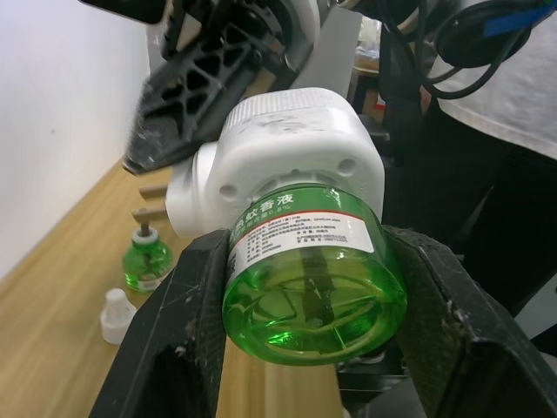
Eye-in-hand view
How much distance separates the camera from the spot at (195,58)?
Around 4.9 inches

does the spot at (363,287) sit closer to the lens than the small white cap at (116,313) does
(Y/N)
Y

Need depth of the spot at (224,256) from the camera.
Around 3.2 inches

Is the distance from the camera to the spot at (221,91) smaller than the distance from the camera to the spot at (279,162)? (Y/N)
N

